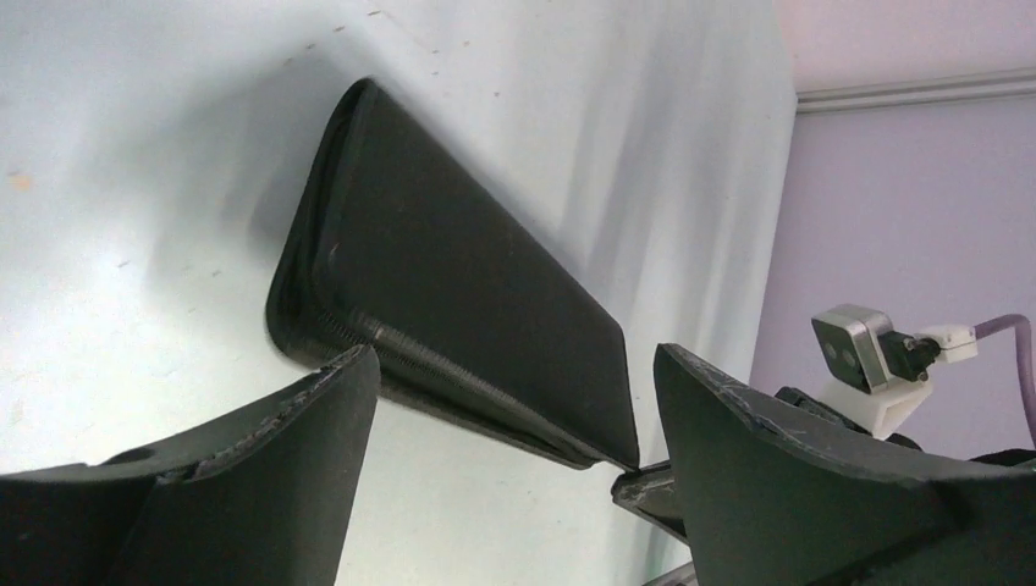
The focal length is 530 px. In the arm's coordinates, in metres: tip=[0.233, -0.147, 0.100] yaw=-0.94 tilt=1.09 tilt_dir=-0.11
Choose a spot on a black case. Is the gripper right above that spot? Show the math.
Black case: pixel (415, 275)
Spot straight below the gripper: (403, 336)
Offset right in the image ≈ 0.014 m
Offset up in the image ≈ 0.019 m
Image right, in the arm's axes = (cos(yaw), sin(yaw)) = (cos(-0.94), sin(-0.94)) = (0.590, -0.808)
Image up, in the arm's axes = (-sin(yaw), cos(yaw)) = (0.808, 0.590)
Move = offset right * image right + offset up * image up = 0.014 * (0.590, -0.808) + 0.019 * (0.808, 0.590) = (0.024, 0.000) m
Target = tip + move = (0.233, -0.147) + (0.024, 0.000) = (0.257, -0.147) m
Length of the move = sqrt(0.024^2 + 0.000^2) = 0.024 m
Lined up (within 0.02 m)? 0.024 >= 0.02, so no
